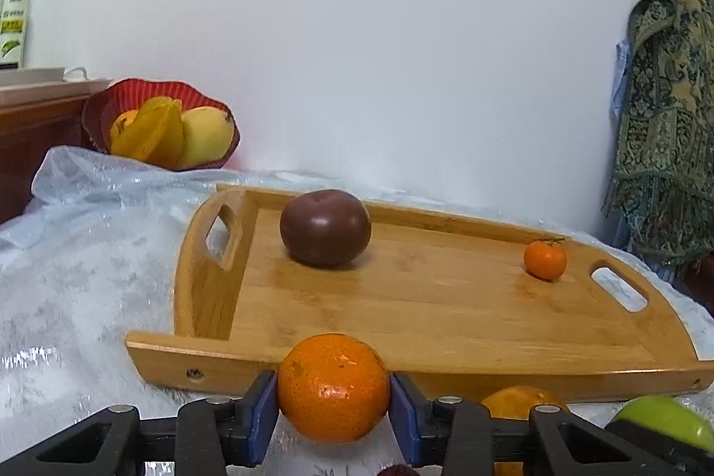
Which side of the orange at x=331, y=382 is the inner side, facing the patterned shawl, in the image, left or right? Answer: right
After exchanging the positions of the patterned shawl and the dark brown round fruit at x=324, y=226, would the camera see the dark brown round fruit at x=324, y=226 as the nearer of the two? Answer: no
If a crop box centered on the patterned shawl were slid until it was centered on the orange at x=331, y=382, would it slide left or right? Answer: left
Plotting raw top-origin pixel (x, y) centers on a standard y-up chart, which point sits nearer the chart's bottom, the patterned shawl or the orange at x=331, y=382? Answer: the patterned shawl
